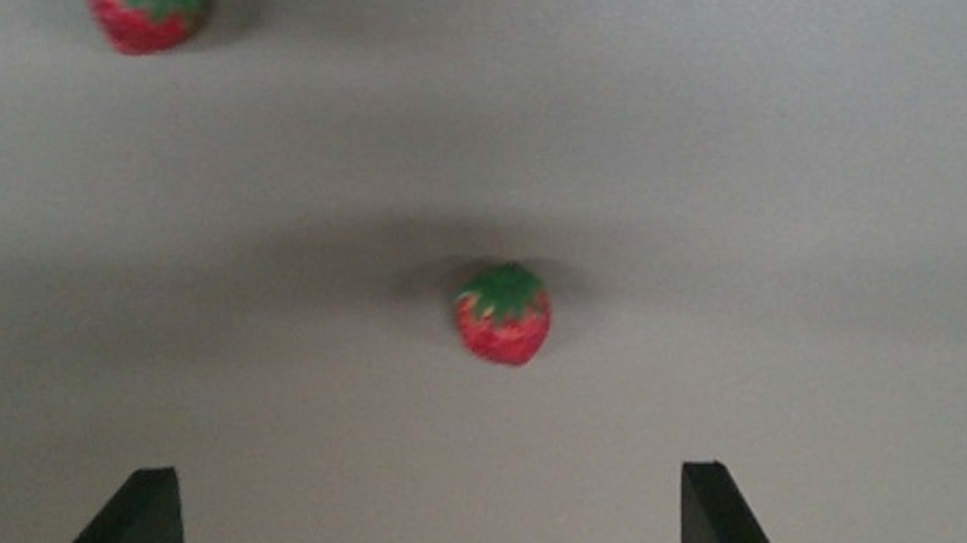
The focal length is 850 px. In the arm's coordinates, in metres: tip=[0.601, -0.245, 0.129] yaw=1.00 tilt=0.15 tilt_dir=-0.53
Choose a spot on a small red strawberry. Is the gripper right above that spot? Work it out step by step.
Small red strawberry: at (499, 308)
Where the gripper would land: (451, 240)
Error right in the picture ≈ 0.016 m
Error up in the picture ≈ -0.018 m
Picture right, in the arm's axes = (cos(yaw), sin(yaw)) = (cos(1.00), sin(1.00)) = (0.540, 0.841)
Picture up, in the arm's axes = (-sin(yaw), cos(yaw)) = (-0.841, 0.540)
Move = error right * picture right + error up * picture up = 0.016 * (0.540, 0.841) + (-0.018) * (-0.841, 0.540) = (0.024, 0.004) m
New position = tip + move = (0.601, -0.245) + (0.024, 0.004) = (0.625, -0.241) m
Length of the move = sqrt(0.024^2 + 0.004^2) = 0.024 m
Lined up (within 0.02 m)? 0.024 >= 0.02, so no
